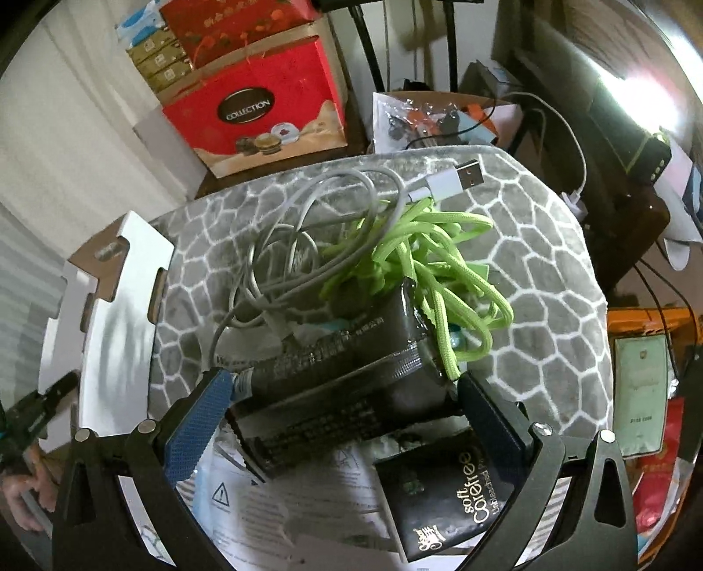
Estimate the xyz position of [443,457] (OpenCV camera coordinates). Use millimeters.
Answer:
(40, 67, 88)

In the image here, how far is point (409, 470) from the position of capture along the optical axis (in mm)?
88

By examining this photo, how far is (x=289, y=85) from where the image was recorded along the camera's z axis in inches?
14.41

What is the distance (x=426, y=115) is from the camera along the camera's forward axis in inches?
18.08

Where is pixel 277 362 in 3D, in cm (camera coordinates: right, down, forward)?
(-2.8, 2.9, 10.6)

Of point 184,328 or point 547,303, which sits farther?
point 184,328

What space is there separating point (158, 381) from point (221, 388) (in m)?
0.128

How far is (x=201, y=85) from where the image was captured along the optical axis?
33.1 cm

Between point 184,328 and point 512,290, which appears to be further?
point 184,328

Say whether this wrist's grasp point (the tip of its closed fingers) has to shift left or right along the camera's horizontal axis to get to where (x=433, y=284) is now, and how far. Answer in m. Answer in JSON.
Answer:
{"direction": "right", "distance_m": 0.038}

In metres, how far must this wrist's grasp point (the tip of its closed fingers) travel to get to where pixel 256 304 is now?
0.055

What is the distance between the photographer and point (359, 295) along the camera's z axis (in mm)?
160

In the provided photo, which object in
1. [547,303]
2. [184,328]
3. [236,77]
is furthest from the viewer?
[236,77]

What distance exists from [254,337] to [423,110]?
0.557 m

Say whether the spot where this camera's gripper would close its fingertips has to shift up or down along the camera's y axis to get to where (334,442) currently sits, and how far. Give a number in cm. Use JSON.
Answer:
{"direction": "down", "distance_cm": 2.5}

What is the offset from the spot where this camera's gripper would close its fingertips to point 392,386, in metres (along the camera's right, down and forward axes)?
(0.016, -0.001, -0.034)

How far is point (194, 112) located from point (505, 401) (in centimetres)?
60.2

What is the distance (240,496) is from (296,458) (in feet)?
0.199

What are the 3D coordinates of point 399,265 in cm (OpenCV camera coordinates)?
(2.5, -1.2, 12.4)

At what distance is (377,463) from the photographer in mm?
93

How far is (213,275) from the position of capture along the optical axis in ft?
0.640

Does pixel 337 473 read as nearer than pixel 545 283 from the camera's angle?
Yes

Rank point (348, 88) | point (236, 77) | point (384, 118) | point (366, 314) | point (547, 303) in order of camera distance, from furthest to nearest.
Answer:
point (348, 88) > point (384, 118) > point (236, 77) > point (547, 303) > point (366, 314)

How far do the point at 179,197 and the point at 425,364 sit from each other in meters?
0.644

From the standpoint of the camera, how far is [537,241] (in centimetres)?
14.9

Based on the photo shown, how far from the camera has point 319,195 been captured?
0.662 feet

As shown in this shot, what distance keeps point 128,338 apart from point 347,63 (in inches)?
35.11
